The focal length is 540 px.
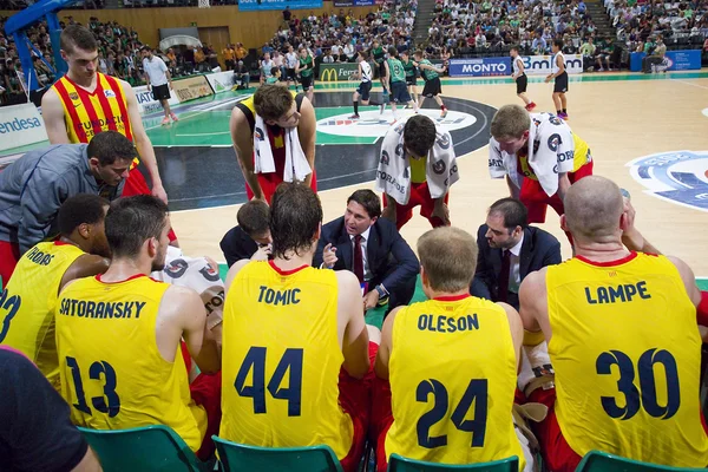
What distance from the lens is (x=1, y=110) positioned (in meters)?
11.3

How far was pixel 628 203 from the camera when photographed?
283cm

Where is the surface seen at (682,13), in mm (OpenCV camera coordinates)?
(13533, -9160, 22375)

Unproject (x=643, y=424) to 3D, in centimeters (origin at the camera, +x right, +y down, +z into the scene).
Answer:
(98, 64, 184)

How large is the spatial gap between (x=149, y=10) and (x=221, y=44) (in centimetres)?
380

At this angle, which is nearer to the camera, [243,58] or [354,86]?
[354,86]

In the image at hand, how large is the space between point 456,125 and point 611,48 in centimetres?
1357

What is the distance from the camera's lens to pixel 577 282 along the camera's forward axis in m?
1.97

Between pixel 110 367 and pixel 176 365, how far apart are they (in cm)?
23

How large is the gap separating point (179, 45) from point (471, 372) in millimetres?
27333

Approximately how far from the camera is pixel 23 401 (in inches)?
42.2

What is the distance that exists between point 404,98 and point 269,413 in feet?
37.9

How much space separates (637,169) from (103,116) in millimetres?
6820

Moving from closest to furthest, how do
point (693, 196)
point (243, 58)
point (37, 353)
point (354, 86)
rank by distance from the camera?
1. point (37, 353)
2. point (693, 196)
3. point (354, 86)
4. point (243, 58)

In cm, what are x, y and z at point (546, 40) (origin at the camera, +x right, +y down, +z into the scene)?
(793, -803, 2233)

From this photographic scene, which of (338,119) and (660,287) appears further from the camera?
(338,119)

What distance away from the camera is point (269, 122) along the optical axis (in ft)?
12.4

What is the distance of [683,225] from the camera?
5.55 meters

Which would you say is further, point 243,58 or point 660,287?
point 243,58

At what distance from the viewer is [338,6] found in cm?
2958

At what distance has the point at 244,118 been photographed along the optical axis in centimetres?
415

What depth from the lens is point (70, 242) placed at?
262cm

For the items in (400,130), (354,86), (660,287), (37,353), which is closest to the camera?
(660,287)
